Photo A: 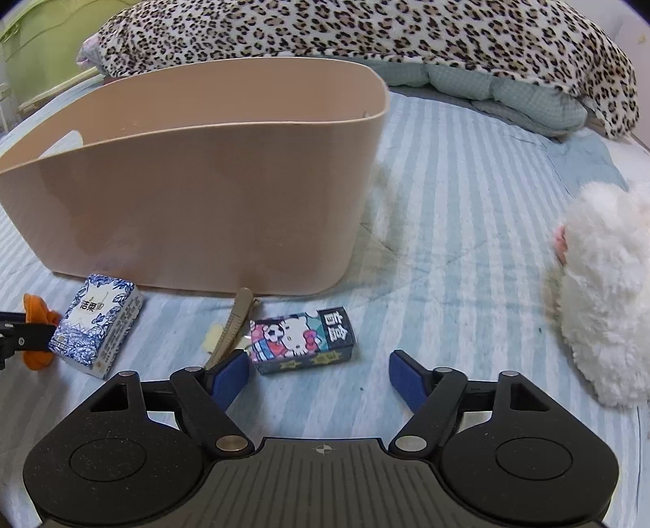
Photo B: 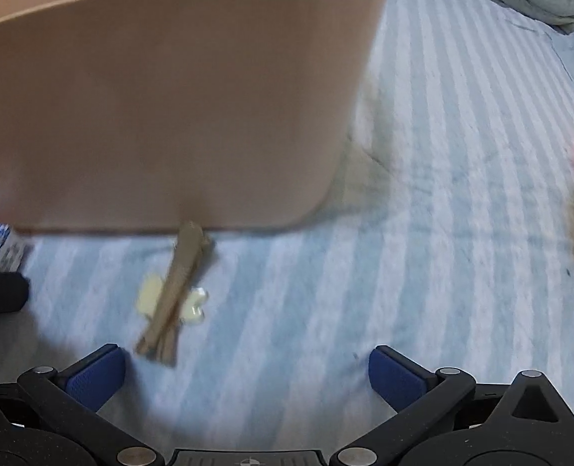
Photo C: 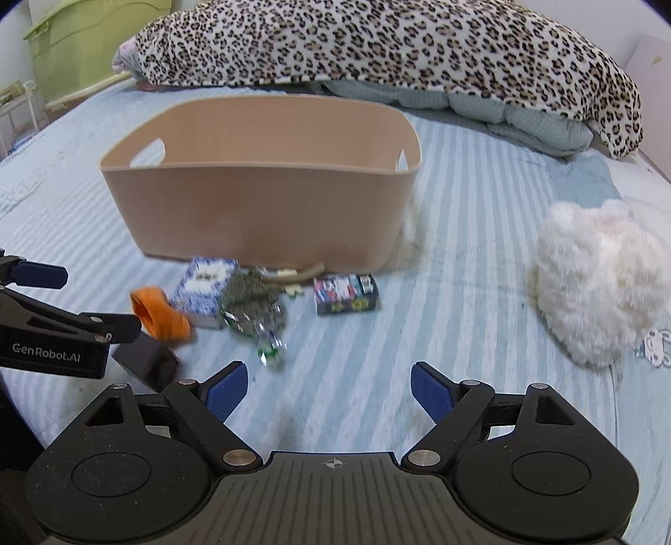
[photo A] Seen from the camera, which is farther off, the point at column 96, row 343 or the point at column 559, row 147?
the point at column 559, row 147
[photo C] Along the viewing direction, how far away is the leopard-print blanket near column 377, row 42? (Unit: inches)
The depth is 20.0 in.
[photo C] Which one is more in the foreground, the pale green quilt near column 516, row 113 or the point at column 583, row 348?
That's the point at column 583, row 348.
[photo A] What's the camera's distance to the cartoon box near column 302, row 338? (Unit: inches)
The cartoon box near column 302, row 338 sits about 5.8 in away.
